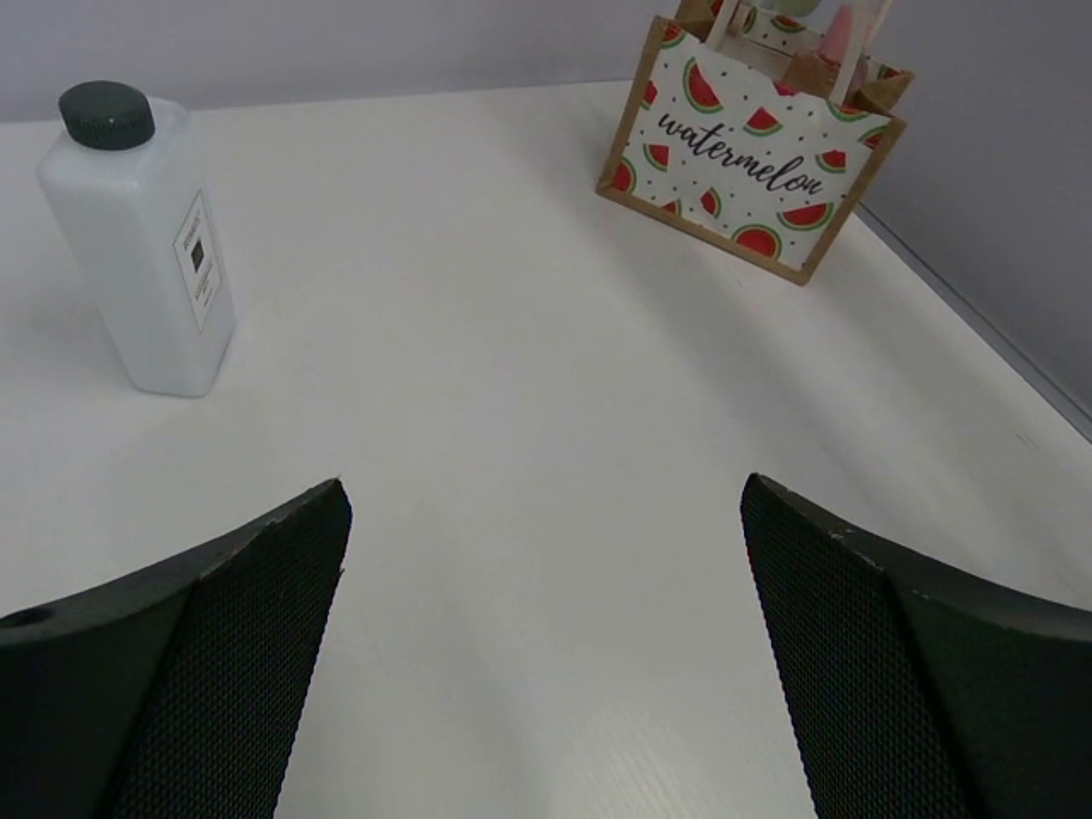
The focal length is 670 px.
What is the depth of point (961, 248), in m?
0.725
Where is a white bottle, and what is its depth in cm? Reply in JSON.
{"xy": [120, 178], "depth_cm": 28.1}
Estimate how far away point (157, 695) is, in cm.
7.8
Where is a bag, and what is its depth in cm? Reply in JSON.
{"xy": [734, 152], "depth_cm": 53.6}
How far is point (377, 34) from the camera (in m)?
0.606
